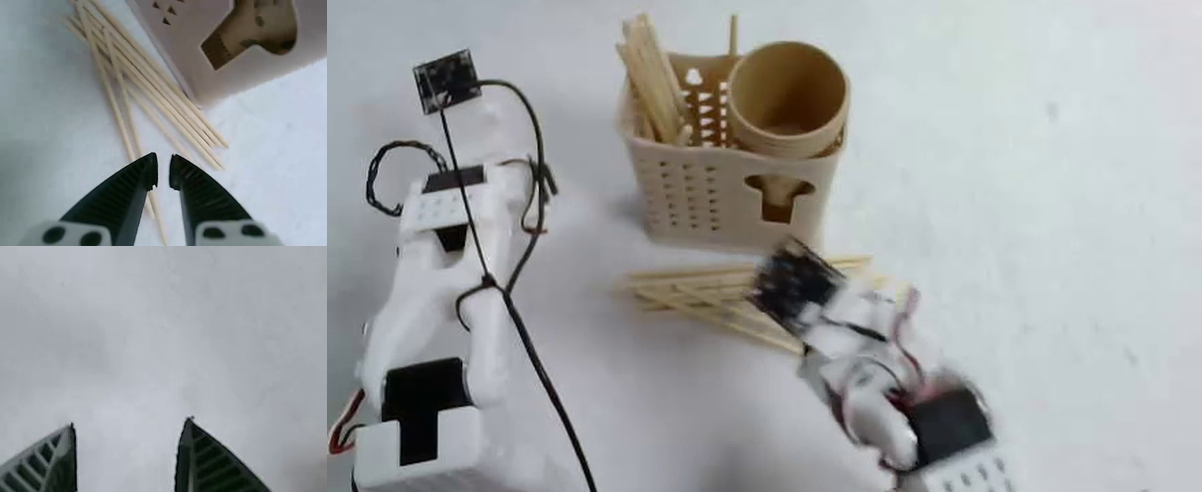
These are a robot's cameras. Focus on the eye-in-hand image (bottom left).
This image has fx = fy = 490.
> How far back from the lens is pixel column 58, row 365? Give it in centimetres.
15.3cm
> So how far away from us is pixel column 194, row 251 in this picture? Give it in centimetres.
15.9cm
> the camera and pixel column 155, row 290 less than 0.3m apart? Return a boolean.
True
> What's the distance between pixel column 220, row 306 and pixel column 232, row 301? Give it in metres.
0.004m
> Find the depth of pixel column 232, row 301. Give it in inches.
6.4in
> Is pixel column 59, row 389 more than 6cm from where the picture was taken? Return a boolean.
True
